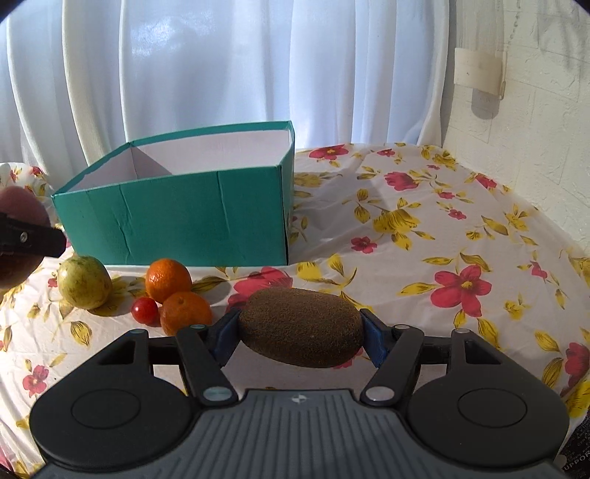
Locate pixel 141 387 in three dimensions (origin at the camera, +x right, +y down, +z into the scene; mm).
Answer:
(-38, 34, 53)

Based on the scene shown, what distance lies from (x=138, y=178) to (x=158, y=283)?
1.023 ft

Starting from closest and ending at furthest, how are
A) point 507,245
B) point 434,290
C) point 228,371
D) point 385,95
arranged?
point 228,371
point 434,290
point 507,245
point 385,95

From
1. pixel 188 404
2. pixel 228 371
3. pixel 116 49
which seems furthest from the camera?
pixel 116 49

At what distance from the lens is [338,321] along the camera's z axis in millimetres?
114

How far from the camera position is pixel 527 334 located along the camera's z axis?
189 millimetres

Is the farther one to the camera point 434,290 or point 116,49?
point 116,49

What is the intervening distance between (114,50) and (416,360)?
2.117 ft

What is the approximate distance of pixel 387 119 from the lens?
1.869 ft

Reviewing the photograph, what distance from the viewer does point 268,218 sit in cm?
24.7

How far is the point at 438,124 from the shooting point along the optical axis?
1.863ft

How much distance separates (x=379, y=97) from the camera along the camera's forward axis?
521 mm

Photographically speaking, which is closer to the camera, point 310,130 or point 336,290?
point 336,290

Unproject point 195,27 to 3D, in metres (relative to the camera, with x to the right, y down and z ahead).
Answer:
(-0.195, -0.419, 0.370)

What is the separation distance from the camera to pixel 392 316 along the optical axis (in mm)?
227

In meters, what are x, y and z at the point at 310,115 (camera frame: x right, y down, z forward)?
(0.026, -0.278, 0.533)

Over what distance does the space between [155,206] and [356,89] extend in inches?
18.71

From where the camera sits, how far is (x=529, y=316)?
8.08 inches

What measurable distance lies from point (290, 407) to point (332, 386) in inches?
5.71

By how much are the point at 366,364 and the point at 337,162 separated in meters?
0.43

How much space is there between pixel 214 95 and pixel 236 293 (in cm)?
42.8

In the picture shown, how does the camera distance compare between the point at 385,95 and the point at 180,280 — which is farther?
the point at 385,95

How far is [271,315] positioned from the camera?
4.62 inches
